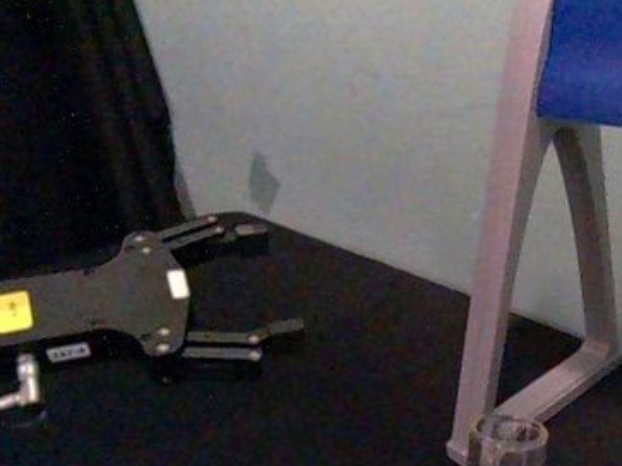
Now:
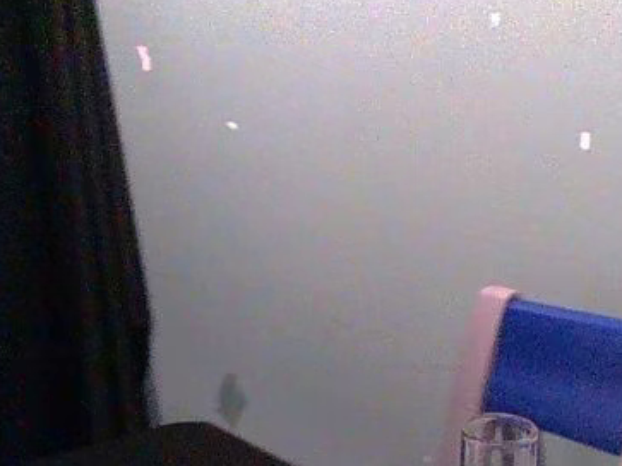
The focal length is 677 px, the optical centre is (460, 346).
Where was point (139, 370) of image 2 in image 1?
[165, 164]
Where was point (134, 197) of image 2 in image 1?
out of view
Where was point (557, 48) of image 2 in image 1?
out of view
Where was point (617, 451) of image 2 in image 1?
out of view
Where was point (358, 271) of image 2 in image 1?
[382, 4]
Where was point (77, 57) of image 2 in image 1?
out of view
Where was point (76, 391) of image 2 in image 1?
[104, 190]
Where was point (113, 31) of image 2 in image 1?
out of view
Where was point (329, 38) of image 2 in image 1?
out of view
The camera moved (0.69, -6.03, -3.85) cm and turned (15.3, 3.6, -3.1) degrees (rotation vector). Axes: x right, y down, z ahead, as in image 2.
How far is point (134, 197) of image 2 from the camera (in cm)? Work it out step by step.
In image 1: out of view, so can't triangulate
Depth by eye ≈ 91.5 cm
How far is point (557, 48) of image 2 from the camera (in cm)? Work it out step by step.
In image 1: out of view, so can't triangulate
Depth by eye ≈ 46.3 cm
